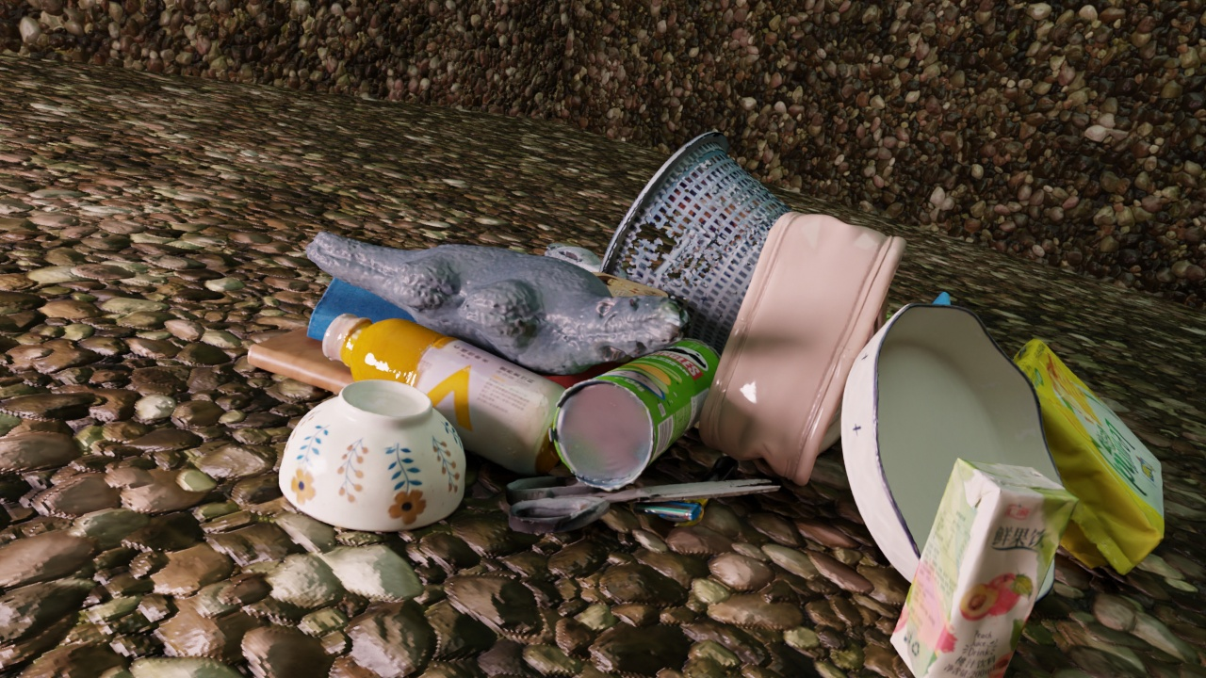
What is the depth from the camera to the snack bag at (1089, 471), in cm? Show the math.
Edges: (1041, 340), (1098, 566)
Physical span across the view ≈ 19.5 cm
Apparent span = √((1098 − 1041)² + (566 − 340)²) = 233 px
Focal length ≈ 860 px
Distance from the camera = focal length × physical span ÷ apparent span = 860 × 19.5 ÷ 233 = 72.0 cm
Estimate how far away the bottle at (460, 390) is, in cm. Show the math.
Edges: (322, 344), (557, 454)
Physical span across the view ≈ 18.4 cm
Apparent span = √((557 − 322)² + (454 − 344)²) = 259 px
Distance from the camera = focal length × physical span ÷ apparent span = 860 × 18.4 ÷ 259 = 61.1 cm
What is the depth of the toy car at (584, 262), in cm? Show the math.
Edges: (546, 249), (615, 276)
Physical span across the view ≈ 9.9 cm
Apparent span = √((615 − 546)² + (276 − 249)²) = 74 px
Distance from the camera = focal length × physical span ÷ apparent span = 860 × 9.9 ÷ 74 = 115.1 cm
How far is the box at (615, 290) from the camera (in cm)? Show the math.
Edges: (615, 275), (563, 387)
Physical span across the view ≈ 11.4 cm
Apparent span = √((615 − 563)² + (387 − 275)²) = 123 px
Distance from the camera = focal length × physical span ÷ apparent span = 860 × 11.4 ÷ 123 = 79.7 cm
